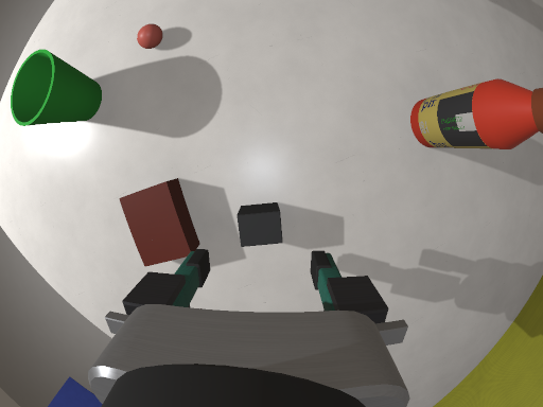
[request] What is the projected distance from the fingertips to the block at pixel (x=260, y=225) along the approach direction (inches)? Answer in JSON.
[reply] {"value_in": 1.5}
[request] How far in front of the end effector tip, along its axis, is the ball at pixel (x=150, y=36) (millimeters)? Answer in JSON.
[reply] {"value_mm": 55}
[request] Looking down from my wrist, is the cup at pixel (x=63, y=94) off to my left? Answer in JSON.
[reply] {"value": true}
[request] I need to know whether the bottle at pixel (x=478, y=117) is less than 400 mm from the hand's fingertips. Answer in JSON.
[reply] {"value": true}
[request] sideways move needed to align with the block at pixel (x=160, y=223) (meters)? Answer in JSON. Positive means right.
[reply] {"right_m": -0.089}
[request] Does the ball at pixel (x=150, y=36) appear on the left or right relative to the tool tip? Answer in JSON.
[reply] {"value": "left"}
